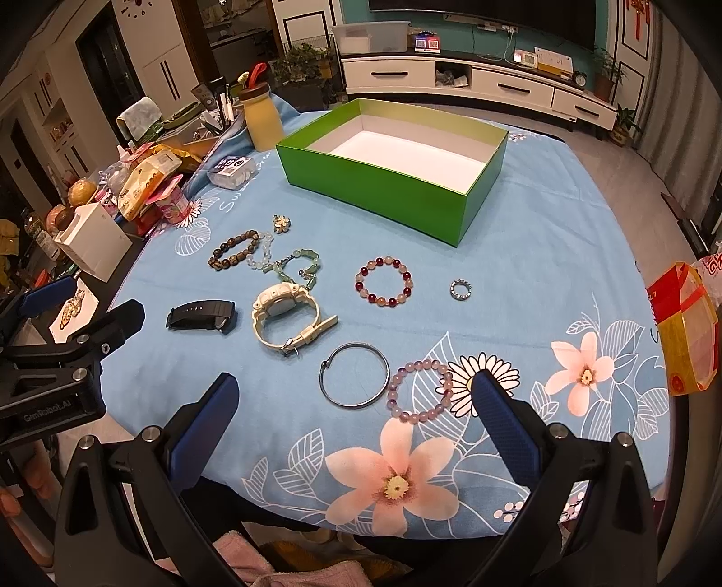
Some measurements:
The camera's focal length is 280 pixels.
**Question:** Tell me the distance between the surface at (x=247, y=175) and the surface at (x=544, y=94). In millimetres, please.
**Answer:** 1974mm

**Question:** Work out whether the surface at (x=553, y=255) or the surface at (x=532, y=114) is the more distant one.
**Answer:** the surface at (x=532, y=114)

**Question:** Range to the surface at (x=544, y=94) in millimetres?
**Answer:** 1158mm

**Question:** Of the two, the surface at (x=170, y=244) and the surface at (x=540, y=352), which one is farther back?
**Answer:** the surface at (x=170, y=244)

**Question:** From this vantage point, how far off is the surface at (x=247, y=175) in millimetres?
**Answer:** 426mm

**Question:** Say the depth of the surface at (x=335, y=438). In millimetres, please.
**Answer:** 206mm

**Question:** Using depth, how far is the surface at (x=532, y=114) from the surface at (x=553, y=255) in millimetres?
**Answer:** 1912mm

